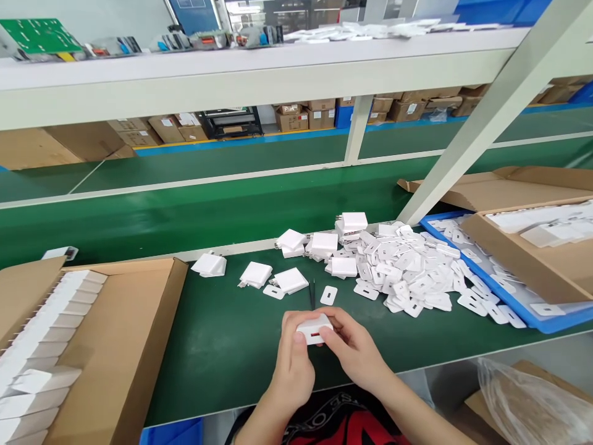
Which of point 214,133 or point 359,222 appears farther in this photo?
point 214,133

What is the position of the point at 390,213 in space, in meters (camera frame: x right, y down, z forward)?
(0.333, -0.040, 0.686)

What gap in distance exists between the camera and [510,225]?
0.456 meters

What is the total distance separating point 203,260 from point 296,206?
39.0 centimetres

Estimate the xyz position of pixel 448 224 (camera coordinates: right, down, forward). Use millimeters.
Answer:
(419, 7, 533)

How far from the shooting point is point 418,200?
45.8 cm

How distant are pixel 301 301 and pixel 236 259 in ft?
0.717

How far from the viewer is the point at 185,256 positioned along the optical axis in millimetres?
517

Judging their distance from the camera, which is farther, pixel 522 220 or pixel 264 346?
pixel 522 220

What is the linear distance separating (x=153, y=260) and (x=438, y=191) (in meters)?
0.664

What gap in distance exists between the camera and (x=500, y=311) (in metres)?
0.379

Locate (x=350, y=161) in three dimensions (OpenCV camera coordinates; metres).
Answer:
(0.227, -0.334, 0.814)

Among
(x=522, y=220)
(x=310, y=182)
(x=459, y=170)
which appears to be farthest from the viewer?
(x=310, y=182)

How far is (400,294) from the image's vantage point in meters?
0.388

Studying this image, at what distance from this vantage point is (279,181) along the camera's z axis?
790 millimetres

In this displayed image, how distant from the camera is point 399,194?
72.1cm

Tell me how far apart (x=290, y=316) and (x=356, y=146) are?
75.7 cm

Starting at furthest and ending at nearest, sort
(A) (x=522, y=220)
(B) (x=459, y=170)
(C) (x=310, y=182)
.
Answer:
(C) (x=310, y=182) > (A) (x=522, y=220) > (B) (x=459, y=170)

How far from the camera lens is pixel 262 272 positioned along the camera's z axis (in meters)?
0.422

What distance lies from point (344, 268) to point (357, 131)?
62.1 cm

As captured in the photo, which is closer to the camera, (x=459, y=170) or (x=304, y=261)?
(x=459, y=170)

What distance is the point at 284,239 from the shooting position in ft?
1.475

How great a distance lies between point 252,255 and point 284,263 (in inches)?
3.55
